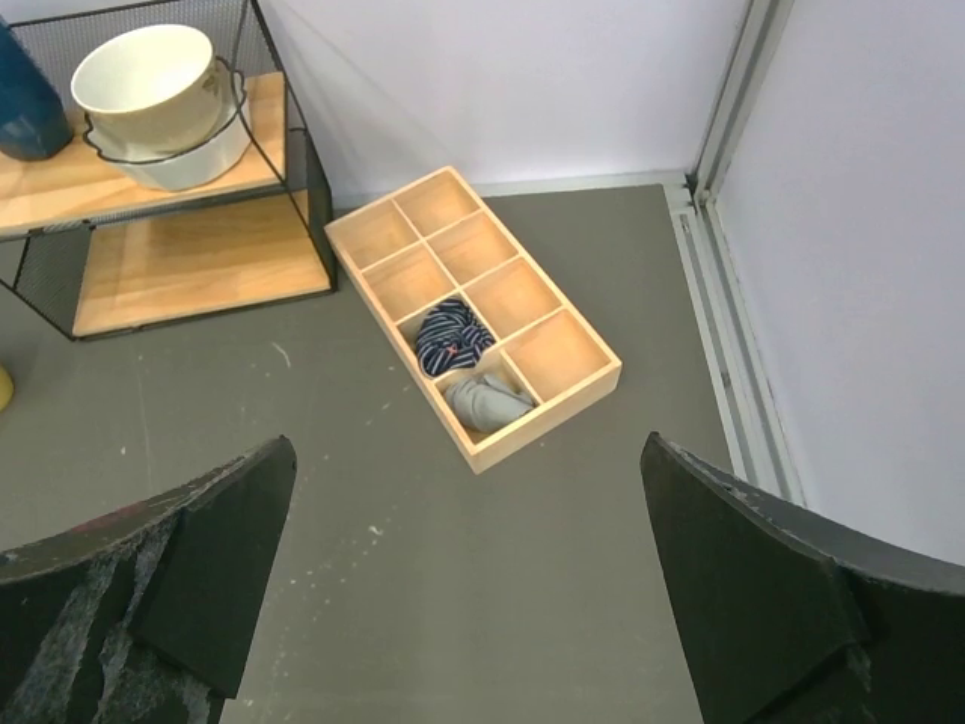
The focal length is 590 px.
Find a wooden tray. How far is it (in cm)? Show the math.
Pixel: (427, 245)
Edges: (398, 353), (537, 265)
Span in the image = √((537 − 398)² + (353 − 265)²) = 165 px
Physical span ≈ 16.7 cm
Depth = focal length × physical span ÷ span in the image = 590 × 16.7 ÷ 165 = 59.7 cm
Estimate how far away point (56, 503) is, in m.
0.561
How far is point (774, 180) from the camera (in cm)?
57.9
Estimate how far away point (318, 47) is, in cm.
57.7
